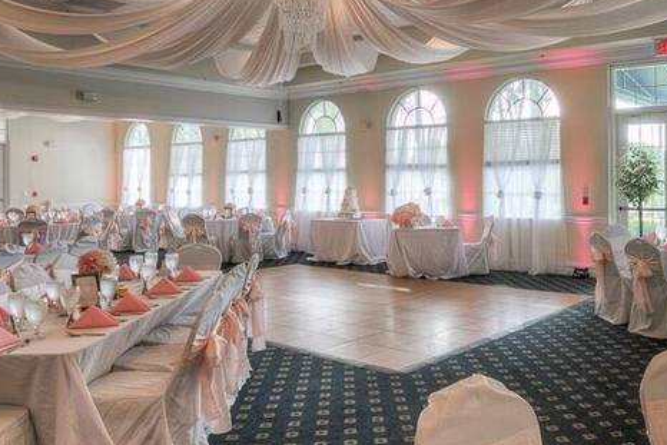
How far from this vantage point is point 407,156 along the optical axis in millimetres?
11613

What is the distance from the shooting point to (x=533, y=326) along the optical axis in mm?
6231

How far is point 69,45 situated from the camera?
10.2 m

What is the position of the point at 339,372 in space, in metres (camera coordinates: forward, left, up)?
(5.17, -0.10, -1.19)

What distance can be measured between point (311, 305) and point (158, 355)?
409 centimetres

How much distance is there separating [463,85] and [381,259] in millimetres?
3562

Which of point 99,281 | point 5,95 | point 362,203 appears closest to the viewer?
point 99,281

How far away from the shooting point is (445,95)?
10.9m

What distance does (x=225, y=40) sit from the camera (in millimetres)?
5680

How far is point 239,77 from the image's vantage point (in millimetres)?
7044

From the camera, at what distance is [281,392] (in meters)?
4.84

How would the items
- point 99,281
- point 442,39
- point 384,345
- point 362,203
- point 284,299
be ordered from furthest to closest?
point 362,203
point 284,299
point 384,345
point 442,39
point 99,281

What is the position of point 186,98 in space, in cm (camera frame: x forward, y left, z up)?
(1222, 263, 238)

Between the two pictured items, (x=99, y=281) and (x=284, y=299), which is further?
(x=284, y=299)

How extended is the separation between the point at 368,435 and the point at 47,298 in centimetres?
200

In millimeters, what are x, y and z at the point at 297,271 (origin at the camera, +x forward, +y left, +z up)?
(10910, 523, -791)

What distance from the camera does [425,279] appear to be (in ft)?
31.6

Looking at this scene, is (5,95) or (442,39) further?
(5,95)

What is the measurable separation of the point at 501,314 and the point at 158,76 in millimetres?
7735

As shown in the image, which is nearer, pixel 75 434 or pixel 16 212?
pixel 75 434

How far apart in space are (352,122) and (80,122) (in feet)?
29.2

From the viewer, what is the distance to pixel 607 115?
8.75 metres

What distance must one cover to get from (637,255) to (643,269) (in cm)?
15
